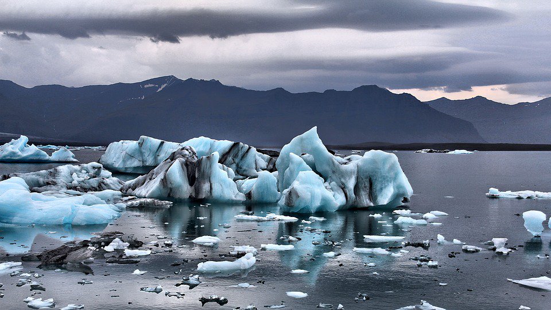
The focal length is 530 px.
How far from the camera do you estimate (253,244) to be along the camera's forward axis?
554 inches

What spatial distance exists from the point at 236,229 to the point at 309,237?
8.51 ft

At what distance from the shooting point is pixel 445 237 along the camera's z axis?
51.1ft

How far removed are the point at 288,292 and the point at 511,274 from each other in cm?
511

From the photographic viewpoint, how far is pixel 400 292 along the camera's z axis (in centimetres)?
991

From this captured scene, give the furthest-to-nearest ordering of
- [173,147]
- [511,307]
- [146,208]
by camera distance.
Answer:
[173,147]
[146,208]
[511,307]

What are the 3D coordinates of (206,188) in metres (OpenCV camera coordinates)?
(-3.16, 1.55, 24.34)

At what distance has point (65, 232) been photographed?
51.8 feet

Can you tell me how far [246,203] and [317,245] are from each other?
33.7ft

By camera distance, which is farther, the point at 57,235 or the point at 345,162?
the point at 345,162

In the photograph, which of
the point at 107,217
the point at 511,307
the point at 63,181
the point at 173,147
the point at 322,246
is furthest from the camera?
the point at 173,147

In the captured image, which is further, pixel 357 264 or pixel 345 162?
pixel 345 162

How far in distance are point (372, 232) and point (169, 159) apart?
1353cm

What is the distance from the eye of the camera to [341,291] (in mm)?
9961

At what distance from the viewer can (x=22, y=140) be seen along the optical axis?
5925 centimetres

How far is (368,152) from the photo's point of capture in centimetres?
2280

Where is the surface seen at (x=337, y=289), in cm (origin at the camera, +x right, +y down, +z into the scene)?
(119, 256, 1007)

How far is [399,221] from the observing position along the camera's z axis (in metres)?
18.2

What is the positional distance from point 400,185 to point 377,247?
8.62 m

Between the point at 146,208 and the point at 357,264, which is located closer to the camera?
the point at 357,264

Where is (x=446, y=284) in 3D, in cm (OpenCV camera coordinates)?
(340, 258, 1054)

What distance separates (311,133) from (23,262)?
1494 cm

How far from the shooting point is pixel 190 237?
1510 cm
